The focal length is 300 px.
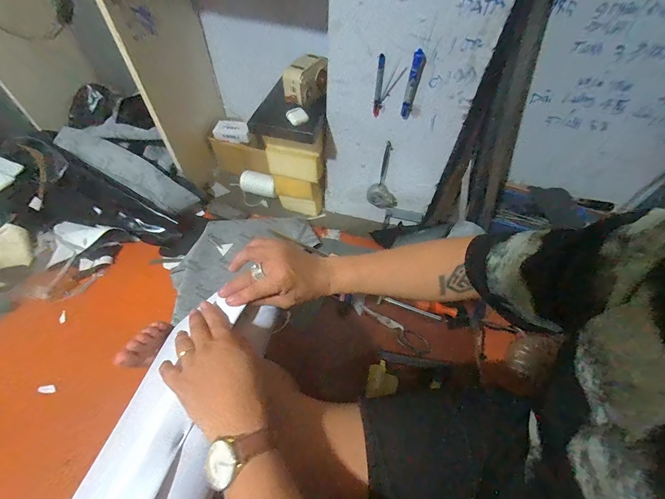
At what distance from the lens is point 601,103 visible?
0.798m

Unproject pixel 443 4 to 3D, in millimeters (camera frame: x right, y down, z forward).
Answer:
(195, -432, 535)

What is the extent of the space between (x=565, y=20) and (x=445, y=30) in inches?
14.66

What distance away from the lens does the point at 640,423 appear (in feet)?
0.678

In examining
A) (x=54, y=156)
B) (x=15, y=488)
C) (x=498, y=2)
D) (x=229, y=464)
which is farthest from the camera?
(x=54, y=156)

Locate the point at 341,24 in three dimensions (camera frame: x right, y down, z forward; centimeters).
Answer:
(1.7, -44.9, 60.7)

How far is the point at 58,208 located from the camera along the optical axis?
0.918m

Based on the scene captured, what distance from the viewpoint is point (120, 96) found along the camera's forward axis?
1103 mm

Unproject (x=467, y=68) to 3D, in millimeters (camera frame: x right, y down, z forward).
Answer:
(269, -361, 605)

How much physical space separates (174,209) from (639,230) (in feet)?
3.194

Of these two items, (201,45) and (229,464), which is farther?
(201,45)

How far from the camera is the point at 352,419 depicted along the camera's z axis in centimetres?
40.7

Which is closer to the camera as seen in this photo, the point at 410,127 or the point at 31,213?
the point at 410,127

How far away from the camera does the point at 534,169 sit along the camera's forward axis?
94.1 cm

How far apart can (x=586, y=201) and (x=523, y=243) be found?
2.859 feet

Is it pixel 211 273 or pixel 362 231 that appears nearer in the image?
pixel 211 273

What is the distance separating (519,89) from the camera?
71.8cm

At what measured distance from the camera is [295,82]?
27.33 inches

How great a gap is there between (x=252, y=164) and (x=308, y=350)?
61.5 centimetres

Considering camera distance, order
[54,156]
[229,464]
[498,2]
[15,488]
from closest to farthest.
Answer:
[229,464], [498,2], [15,488], [54,156]

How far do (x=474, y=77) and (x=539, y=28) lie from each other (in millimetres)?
210

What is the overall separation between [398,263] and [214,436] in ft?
0.967

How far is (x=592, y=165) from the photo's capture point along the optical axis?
90.9 cm
